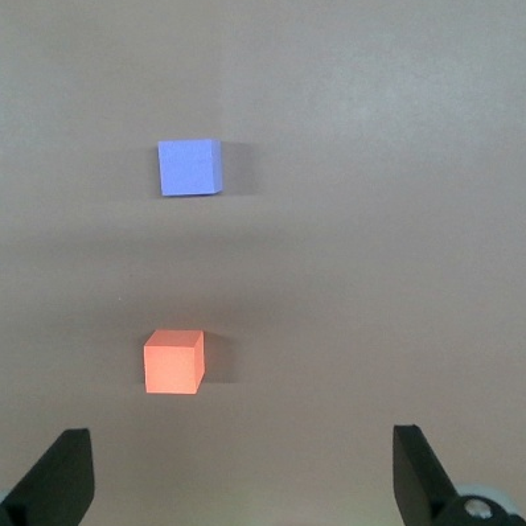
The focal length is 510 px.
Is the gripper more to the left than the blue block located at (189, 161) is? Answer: no
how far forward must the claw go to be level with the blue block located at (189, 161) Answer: 0.42 metres
